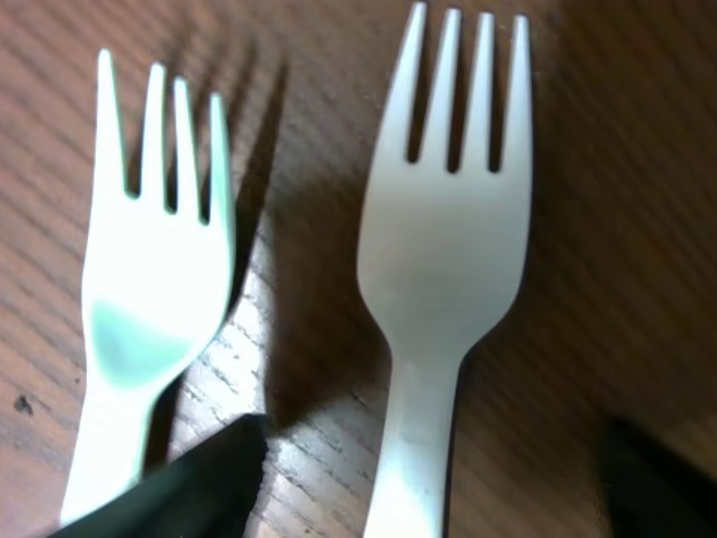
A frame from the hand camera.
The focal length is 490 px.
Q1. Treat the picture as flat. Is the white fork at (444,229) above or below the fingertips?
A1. In the picture, the white fork at (444,229) is above the fingertips.

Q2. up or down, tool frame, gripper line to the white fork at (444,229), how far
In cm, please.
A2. I'd say 4.4 centimeters up.

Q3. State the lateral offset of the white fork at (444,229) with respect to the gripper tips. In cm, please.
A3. That's 0.4 centimeters right.

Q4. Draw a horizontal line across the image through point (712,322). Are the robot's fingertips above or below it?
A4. The robot's fingertips appear below point (712,322) in the image.

